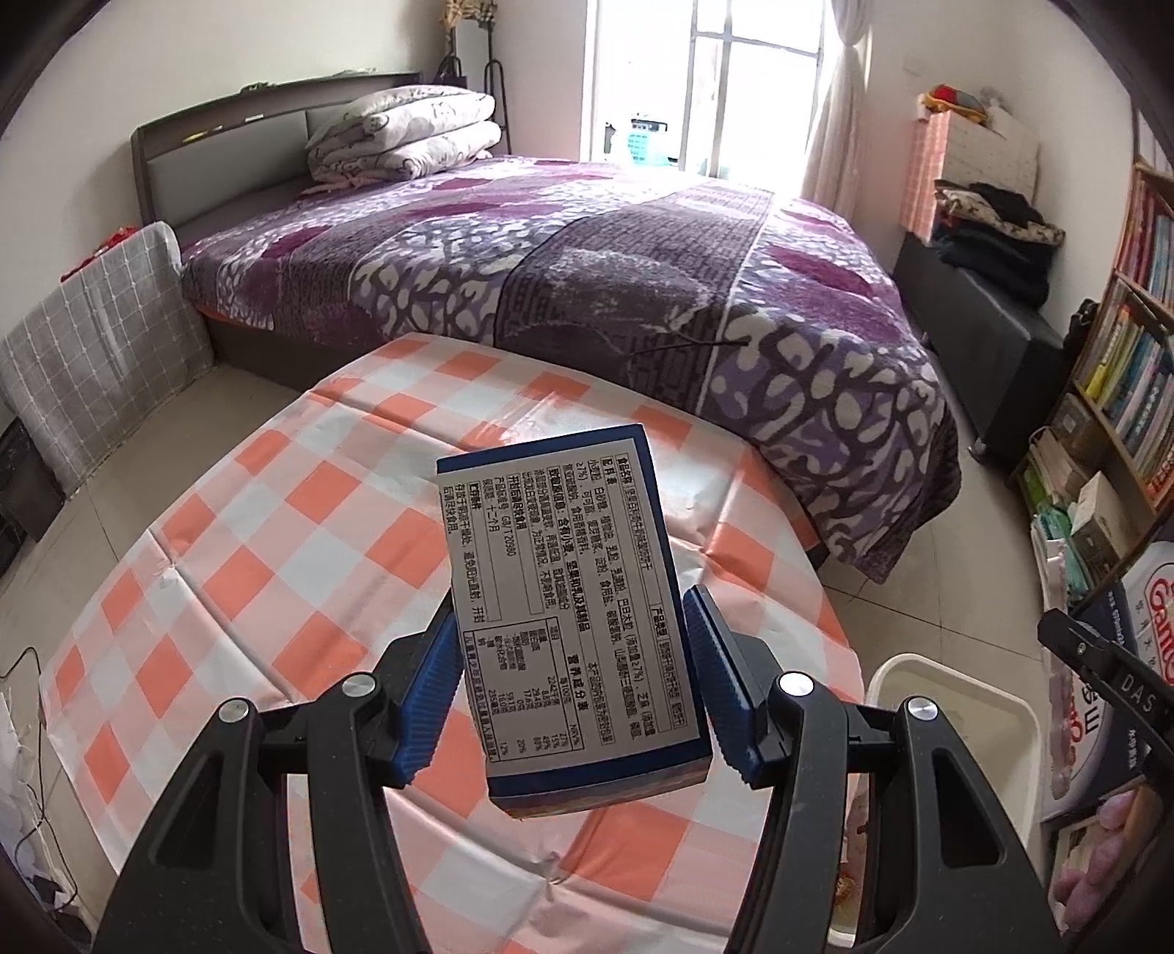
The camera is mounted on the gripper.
Prompt: Determine the physical width of the white printed label near (577, 674). Answer in inches. Round it. Return JSON.
Response: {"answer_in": 2}

Prompt: please estimate depth for the white printed label near (577, 674)
Answer in inches. Round it. Return JSON.
Response: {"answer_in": 4}

